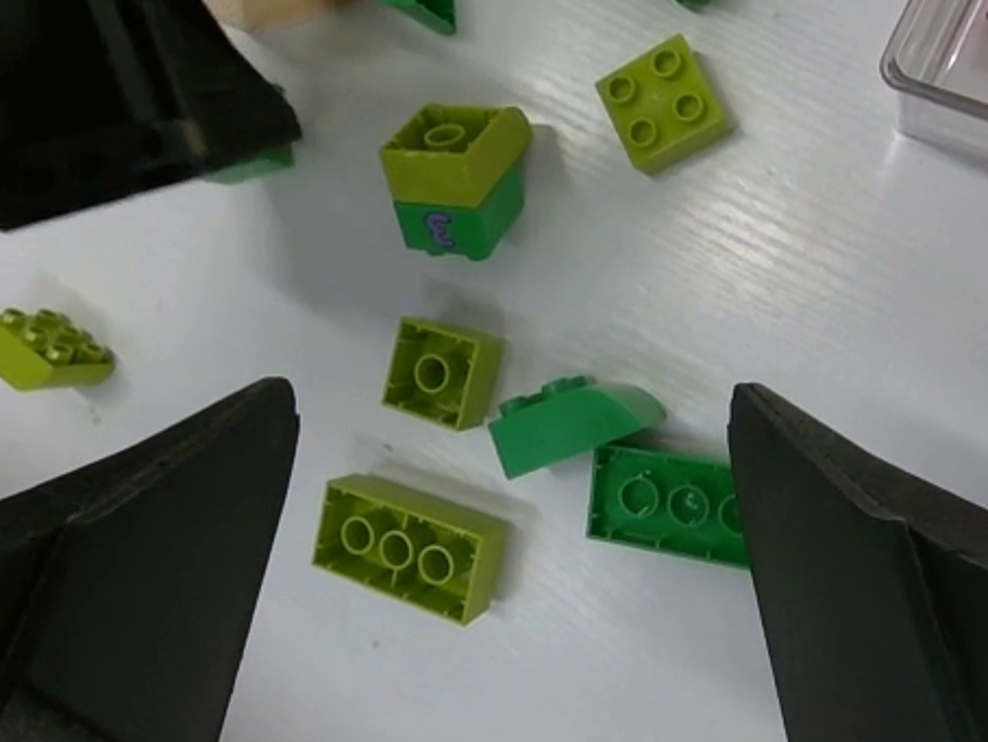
### With the gripper held fixed, is a leftward move what the square green brick at (442, 375) needs to line up with it? Yes or no?
No.

### Do your fingertips sit right of the green block at (394, 538)? Yes or no?
Yes.

### Along the camera's axes, how far is it from the lime brick at (35, 351) to the green block at (394, 538) in each of left/right, up/down and forward/back?
158 millimetres to the right, 61 millimetres down, 52 millimetres back.

### For reaching the square green brick at (442, 375), does the green block at (394, 538) go up or down in the picture?
Up.

### Is the gripper's fingertip position short of the square green brick at (442, 375) after moving 60 millimetres forward? Yes or no?
Yes.

